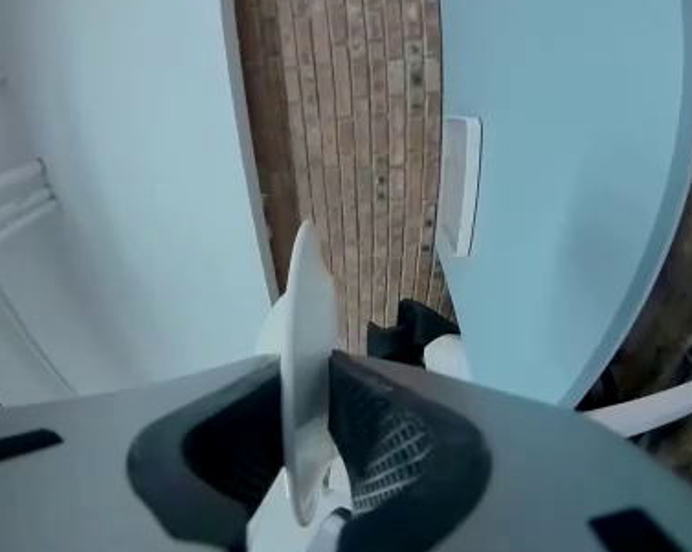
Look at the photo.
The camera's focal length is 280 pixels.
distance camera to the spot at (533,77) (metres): 0.27
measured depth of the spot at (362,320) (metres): 1.37
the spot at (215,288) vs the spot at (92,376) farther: spot at (92,376)
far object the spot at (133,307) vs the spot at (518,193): spot at (133,307)
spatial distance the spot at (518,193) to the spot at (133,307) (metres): 1.91
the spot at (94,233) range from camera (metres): 1.14
